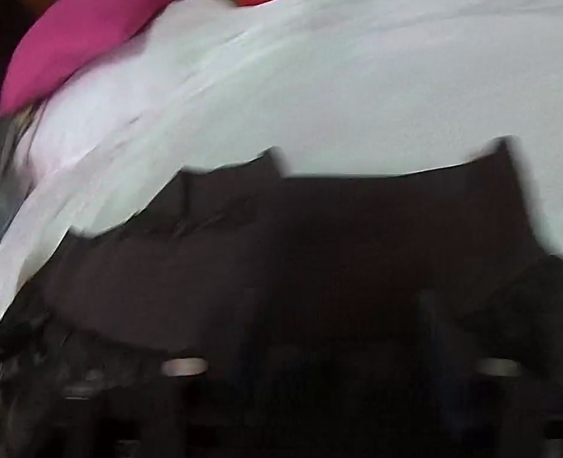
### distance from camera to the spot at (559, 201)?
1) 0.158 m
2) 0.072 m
1)

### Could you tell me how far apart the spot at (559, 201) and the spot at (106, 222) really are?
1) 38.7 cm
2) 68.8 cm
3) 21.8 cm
1)

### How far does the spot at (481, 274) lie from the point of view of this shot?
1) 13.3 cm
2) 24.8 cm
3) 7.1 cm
1)

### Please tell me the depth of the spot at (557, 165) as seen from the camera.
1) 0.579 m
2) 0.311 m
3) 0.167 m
3)

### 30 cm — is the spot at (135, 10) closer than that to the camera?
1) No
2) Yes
1)

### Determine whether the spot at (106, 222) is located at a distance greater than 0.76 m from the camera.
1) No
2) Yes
1)

